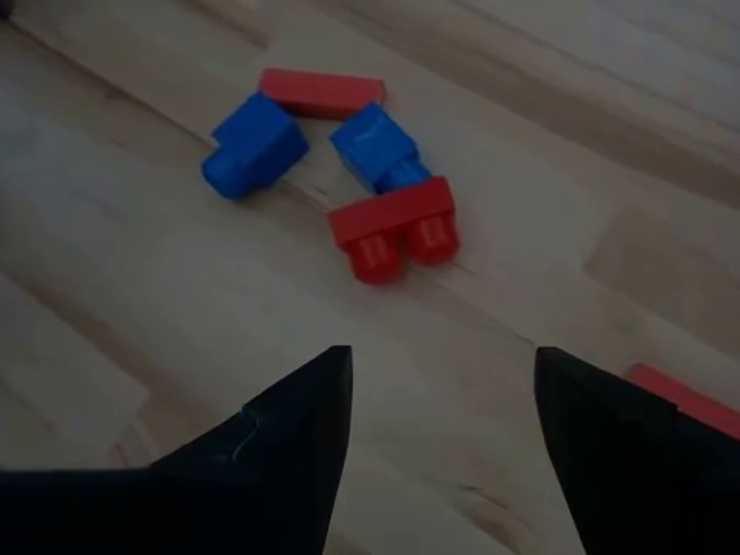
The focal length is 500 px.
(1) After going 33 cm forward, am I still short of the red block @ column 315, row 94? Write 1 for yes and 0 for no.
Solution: 0
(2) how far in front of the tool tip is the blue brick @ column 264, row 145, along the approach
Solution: About 18.7 cm.
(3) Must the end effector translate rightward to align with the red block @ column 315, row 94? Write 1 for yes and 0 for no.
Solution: 0
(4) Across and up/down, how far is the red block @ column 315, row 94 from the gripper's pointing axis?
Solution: Left by 6.2 cm; up by 5.4 cm.
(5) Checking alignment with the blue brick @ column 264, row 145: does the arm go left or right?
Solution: Left.
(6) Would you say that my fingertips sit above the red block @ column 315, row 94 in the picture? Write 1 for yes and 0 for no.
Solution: 0.
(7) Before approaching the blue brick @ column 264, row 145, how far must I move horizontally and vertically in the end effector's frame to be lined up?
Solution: Left by 8.6 cm; up by 2.8 cm.
